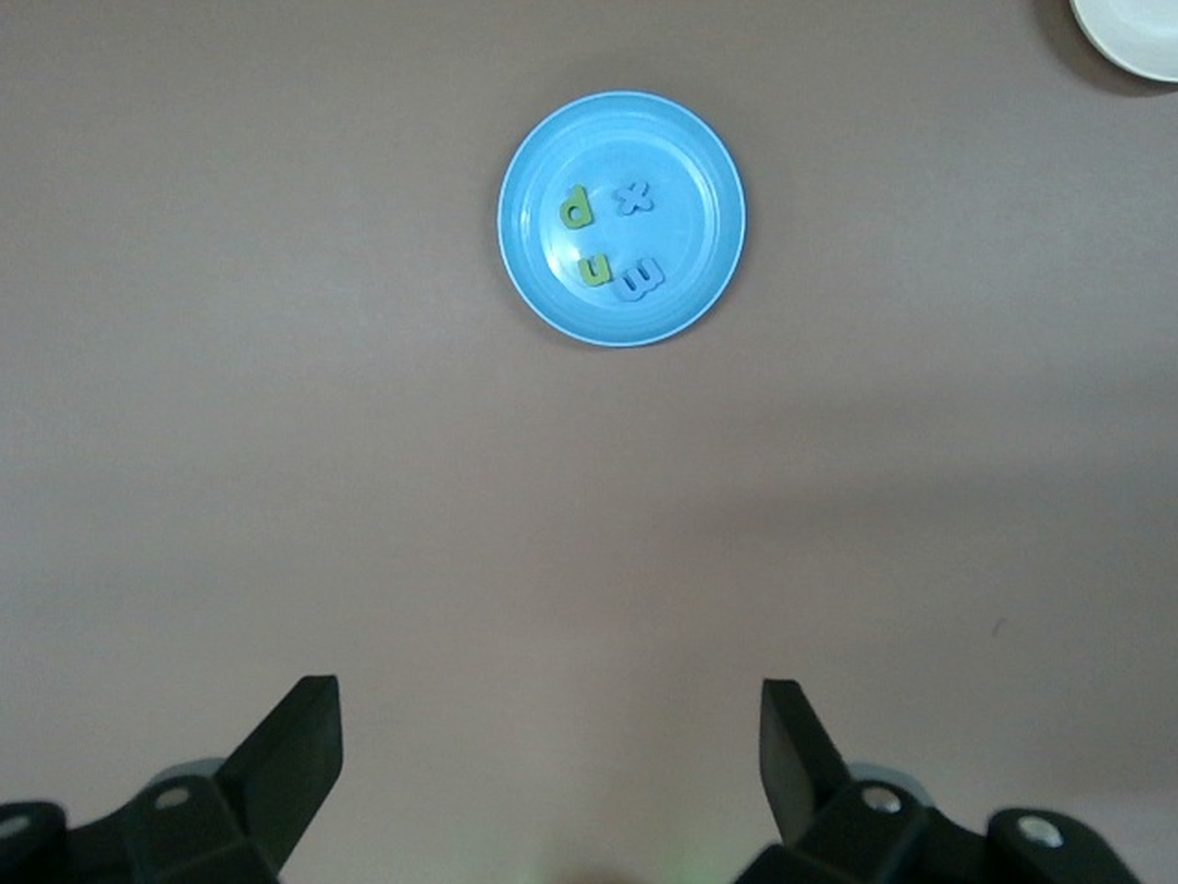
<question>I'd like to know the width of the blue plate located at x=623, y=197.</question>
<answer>Roughly 20cm.</answer>
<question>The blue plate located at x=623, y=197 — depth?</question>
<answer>Roughly 59cm.</answer>
